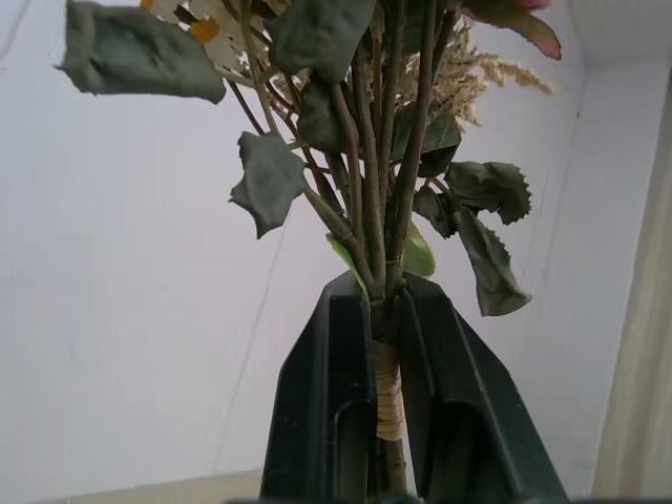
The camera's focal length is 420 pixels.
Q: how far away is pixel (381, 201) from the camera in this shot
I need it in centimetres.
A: ~9.4 cm.
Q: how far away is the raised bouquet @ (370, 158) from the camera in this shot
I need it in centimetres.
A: ~9.2 cm.
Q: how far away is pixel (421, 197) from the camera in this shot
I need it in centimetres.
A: ~11.6 cm.
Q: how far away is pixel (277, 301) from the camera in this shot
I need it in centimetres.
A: ~68.5 cm.
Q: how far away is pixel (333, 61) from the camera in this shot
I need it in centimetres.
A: ~8.4 cm.
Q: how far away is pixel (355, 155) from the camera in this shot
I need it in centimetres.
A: ~9.1 cm.
